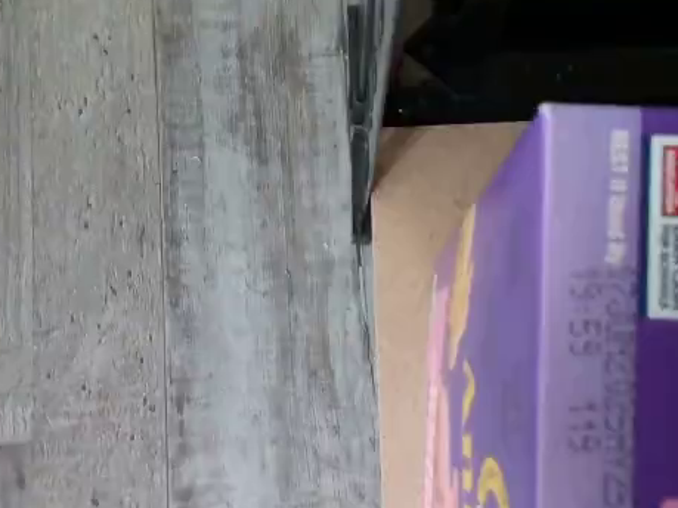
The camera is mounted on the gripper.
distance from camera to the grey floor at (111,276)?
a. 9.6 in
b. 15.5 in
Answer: b
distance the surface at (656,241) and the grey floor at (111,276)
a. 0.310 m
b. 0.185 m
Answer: a
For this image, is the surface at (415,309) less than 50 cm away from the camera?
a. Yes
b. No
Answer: a
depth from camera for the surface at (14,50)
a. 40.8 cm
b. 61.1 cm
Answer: a
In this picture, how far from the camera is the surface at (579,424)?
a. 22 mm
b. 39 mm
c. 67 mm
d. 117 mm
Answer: d
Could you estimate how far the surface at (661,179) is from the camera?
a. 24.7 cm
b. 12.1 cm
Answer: b
